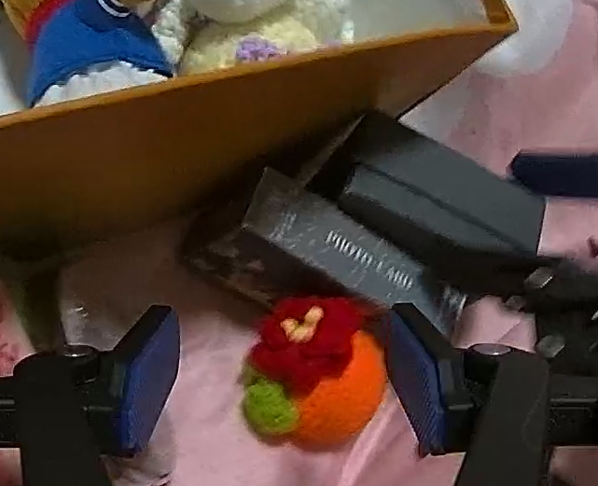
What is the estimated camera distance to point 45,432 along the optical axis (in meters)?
0.081

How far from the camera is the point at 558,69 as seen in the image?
0.279m

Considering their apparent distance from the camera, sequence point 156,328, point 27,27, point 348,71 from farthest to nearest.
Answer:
point 27,27 → point 348,71 → point 156,328

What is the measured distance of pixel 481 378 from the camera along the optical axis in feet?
0.350

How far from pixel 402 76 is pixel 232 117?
0.067 metres

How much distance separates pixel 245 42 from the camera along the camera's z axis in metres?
0.215

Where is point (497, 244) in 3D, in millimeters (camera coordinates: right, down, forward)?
(68, 2, 232)

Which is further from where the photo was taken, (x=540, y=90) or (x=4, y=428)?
(x=540, y=90)

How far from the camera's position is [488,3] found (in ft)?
0.707

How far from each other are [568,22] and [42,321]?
23.6 cm

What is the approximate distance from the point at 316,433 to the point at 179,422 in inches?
1.84

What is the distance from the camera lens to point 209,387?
24.0cm

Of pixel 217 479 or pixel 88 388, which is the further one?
pixel 217 479

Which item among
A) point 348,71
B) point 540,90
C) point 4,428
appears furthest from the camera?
point 540,90

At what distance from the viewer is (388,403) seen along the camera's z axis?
0.858ft

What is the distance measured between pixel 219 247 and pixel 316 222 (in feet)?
0.108

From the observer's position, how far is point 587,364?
162 mm

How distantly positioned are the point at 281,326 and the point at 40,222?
8.5cm

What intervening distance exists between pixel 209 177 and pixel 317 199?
0.036 m

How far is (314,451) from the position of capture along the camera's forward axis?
245 millimetres

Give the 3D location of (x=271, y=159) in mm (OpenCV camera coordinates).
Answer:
(-9, -28, 232)

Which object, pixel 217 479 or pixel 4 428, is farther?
pixel 217 479

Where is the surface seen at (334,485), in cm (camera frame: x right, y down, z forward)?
(1.3, 8.9, 24.5)
